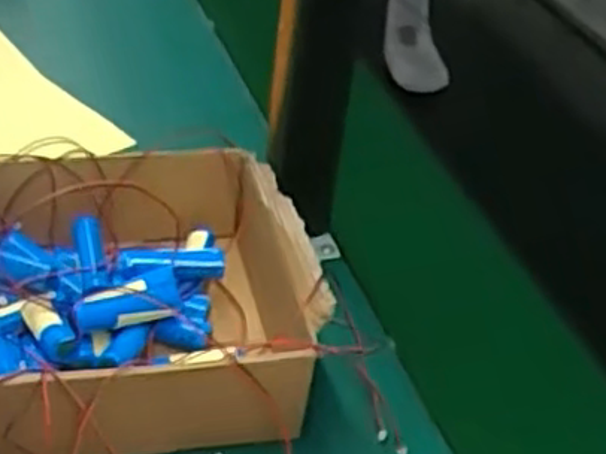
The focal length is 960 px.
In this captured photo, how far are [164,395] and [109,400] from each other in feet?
0.096

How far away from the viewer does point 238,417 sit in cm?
52.8

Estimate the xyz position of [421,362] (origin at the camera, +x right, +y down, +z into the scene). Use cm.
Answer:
(11.5, 13.2, 94.0)

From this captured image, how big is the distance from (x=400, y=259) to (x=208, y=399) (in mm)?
447

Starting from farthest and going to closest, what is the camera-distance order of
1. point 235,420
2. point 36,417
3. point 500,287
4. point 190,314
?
1. point 500,287
2. point 190,314
3. point 235,420
4. point 36,417

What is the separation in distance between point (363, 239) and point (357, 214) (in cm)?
2.9

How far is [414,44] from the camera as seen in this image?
0.947 meters

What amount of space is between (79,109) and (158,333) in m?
0.304

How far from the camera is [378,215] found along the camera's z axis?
3.168 ft

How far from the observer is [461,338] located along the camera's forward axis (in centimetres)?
92.2

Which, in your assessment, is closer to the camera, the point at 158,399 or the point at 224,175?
the point at 158,399

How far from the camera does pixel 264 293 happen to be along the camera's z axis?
63.5 cm

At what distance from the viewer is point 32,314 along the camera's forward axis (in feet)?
1.812

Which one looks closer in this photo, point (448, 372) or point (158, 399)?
point (158, 399)

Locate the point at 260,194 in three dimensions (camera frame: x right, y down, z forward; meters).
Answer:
(-0.028, -0.021, 0.622)

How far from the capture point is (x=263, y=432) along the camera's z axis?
0.537 m

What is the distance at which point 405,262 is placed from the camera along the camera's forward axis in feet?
3.032

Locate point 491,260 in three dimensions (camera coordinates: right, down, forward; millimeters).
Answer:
(174, 32, 901)

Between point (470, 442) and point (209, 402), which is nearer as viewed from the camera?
point (209, 402)

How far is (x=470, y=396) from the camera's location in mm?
927

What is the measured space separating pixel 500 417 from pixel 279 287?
40.3 centimetres

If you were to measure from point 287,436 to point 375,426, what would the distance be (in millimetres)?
54

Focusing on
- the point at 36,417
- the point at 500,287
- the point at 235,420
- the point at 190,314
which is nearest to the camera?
the point at 36,417
